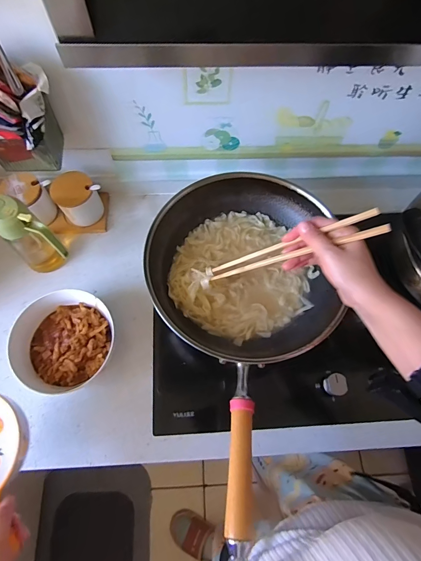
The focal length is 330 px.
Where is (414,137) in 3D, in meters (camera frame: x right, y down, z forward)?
(0.412, -0.290, 0.666)

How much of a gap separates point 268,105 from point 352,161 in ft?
0.839

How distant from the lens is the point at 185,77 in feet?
1.693

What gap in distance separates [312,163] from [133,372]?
57.5 cm

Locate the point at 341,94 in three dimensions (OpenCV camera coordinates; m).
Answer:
(0.224, -0.317, 0.562)

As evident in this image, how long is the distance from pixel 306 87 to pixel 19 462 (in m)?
0.700

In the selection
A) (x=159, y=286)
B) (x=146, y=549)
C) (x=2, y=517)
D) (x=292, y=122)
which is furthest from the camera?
(x=146, y=549)

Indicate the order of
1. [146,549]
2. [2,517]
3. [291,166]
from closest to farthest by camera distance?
[2,517]
[291,166]
[146,549]

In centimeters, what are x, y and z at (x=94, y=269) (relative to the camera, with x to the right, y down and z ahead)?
(-24.6, -2.4, 70.1)

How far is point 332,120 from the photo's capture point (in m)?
0.609

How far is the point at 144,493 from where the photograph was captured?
1.211 m

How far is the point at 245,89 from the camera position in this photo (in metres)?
0.542

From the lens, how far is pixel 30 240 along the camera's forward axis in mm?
610

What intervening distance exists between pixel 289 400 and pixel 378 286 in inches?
22.31

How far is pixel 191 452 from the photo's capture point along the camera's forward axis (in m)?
0.560

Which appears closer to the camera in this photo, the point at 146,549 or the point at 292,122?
the point at 292,122

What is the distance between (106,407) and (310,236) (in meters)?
0.454

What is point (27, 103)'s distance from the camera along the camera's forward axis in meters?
0.469

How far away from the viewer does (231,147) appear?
66.0 centimetres

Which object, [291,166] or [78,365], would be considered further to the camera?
[291,166]

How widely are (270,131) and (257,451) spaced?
583mm

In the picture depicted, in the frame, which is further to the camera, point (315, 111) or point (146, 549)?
point (146, 549)

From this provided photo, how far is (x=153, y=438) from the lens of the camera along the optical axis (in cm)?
56.4
